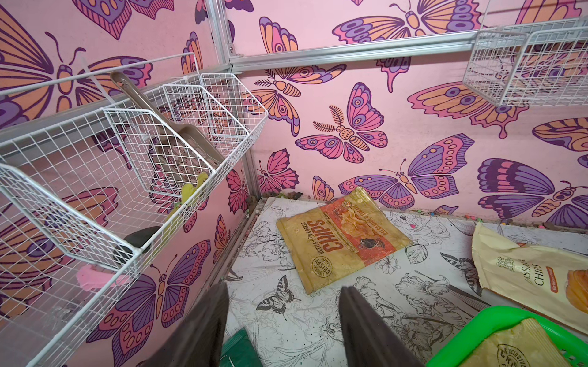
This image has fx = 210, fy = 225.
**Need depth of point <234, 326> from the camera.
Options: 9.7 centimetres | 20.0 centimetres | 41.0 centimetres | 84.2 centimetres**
41.0 centimetres

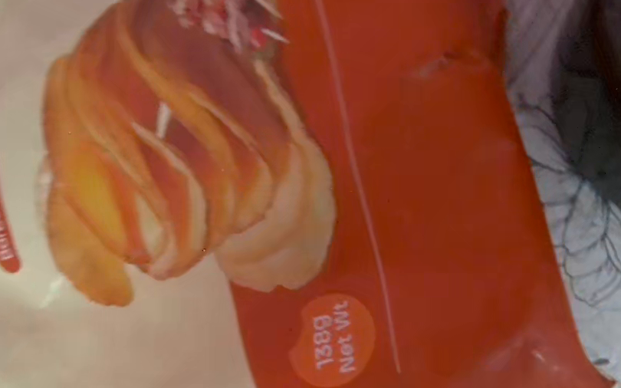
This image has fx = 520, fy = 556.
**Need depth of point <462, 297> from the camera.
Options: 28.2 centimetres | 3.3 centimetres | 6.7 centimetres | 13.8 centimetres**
13.8 centimetres

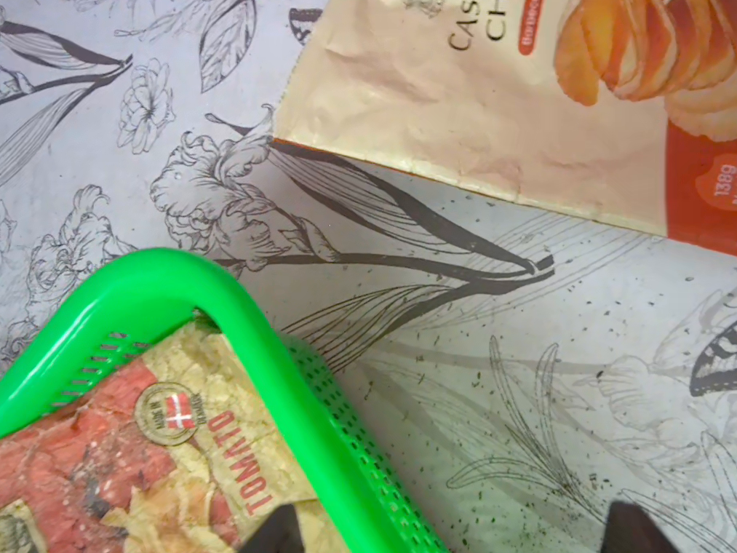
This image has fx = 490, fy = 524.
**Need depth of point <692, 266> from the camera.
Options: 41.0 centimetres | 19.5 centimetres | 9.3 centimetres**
19.5 centimetres

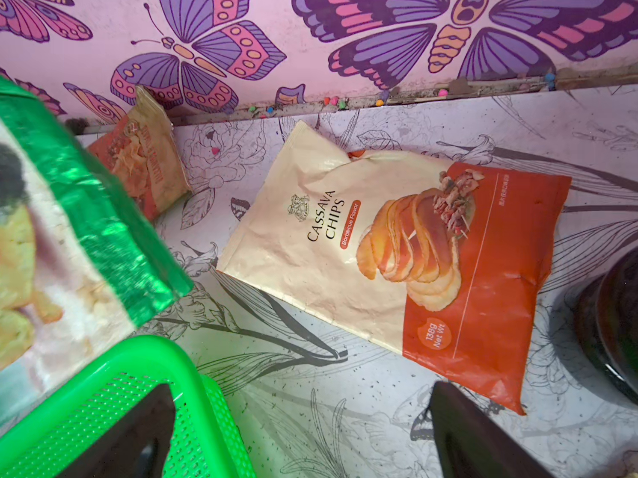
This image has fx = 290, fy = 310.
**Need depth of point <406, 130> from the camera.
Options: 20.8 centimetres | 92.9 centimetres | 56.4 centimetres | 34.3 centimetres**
34.3 centimetres

